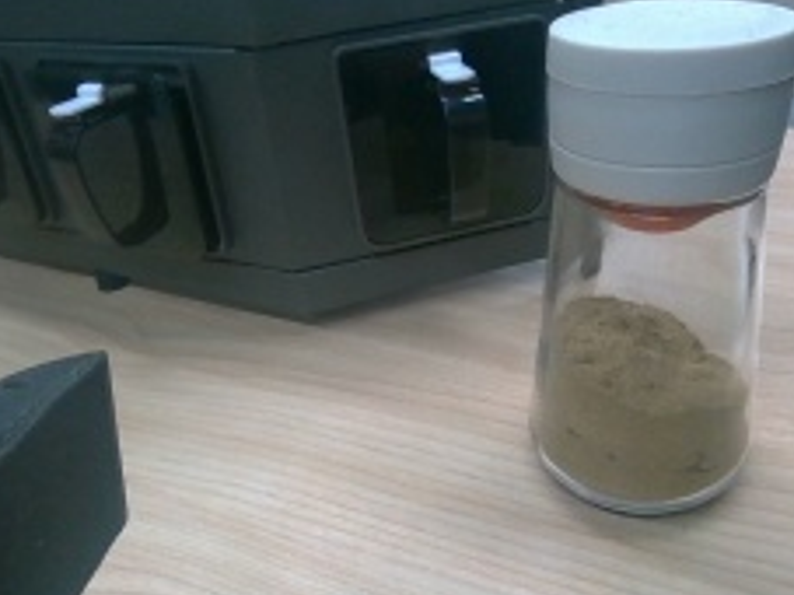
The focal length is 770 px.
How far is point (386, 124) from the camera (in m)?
0.347
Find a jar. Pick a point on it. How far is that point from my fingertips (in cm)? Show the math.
Where the fingertips would meet: at (476, 371), depth ≈ 11.2 cm
Jar: at (669, 71), depth ≈ 19.3 cm
Forward = object depth - fingertip depth = 19.3 - 11.2 = 8.1 cm
Right of the fingertips ≈ 5.6 cm
Down from the fingertips ≈ -7.1 cm
Total distance = √(forward² + right² + down²) = √(8.1² + 5.6² + (-7.1)²) = 12.1 cm
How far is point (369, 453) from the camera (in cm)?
30.3
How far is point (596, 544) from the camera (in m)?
0.254
